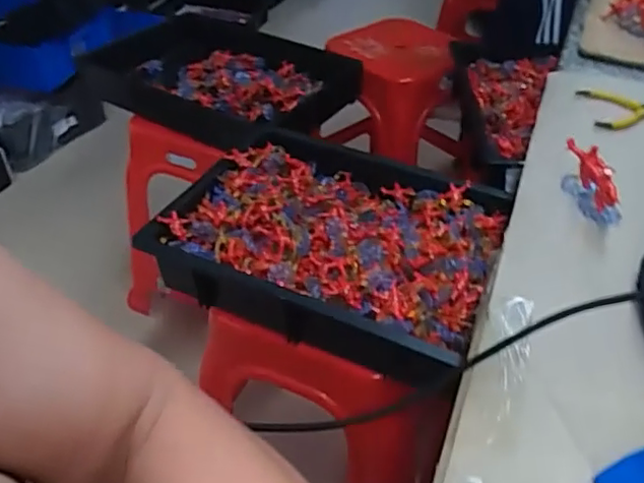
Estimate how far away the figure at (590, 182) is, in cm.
56.5
